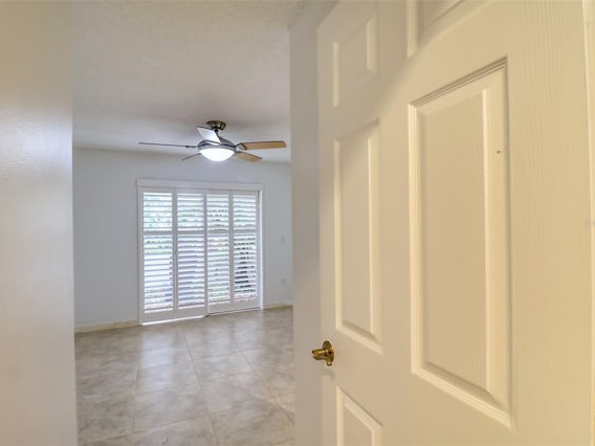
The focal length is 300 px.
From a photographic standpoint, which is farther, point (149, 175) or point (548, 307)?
point (149, 175)

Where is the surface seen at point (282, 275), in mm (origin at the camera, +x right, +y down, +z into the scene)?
(-282, 956, 5356)

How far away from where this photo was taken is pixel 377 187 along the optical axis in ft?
2.67

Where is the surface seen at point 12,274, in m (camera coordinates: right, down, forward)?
(-0.83, 0.15, 0.83)

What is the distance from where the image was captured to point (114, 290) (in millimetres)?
4206

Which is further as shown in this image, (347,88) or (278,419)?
(278,419)

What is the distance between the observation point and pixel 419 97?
0.68 meters

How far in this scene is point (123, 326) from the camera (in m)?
4.25

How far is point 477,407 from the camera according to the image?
57 centimetres

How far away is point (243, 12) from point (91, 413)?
3.03 m

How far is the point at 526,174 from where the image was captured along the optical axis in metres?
0.50

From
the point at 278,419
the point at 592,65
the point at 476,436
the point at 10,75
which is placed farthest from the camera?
the point at 278,419

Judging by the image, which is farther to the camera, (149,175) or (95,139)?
(149,175)

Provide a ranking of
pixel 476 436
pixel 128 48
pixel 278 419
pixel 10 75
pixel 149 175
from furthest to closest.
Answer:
pixel 149 175 > pixel 278 419 > pixel 128 48 > pixel 10 75 > pixel 476 436

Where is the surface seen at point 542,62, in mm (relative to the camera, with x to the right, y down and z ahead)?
(373, -246, 468)

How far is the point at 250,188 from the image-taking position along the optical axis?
16.6 feet

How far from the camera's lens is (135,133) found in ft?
11.2

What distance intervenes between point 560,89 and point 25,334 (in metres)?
1.43

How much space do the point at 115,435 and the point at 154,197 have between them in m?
3.16

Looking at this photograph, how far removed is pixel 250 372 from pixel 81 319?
8.98 feet

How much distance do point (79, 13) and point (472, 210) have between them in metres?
1.95

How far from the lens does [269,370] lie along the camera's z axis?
3.08 meters

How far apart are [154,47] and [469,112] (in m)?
1.86
